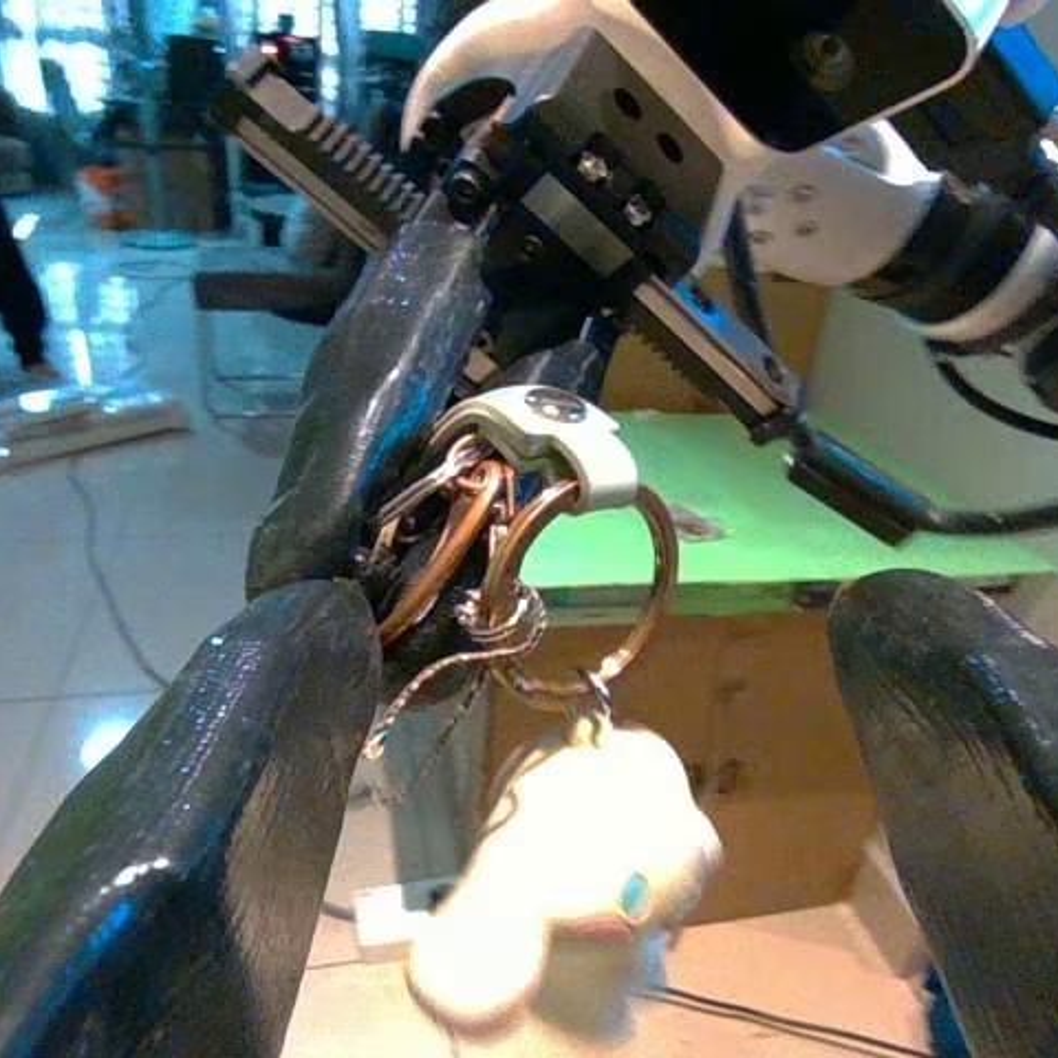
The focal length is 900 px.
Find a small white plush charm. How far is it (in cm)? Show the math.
Pixel: (596, 858)
Edge pixels: (481, 842), (659, 938)
Apparent size = sqrt((659 - 481)^2 + (938 - 842)^2) = 202 px
Real size ≈ 2.6 cm
Depth = focal length * real size / apparent size = 900 * 2.6 / 202 = 11.6 cm
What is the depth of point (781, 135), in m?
0.129
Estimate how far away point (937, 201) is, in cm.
23.9
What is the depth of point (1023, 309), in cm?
26.2
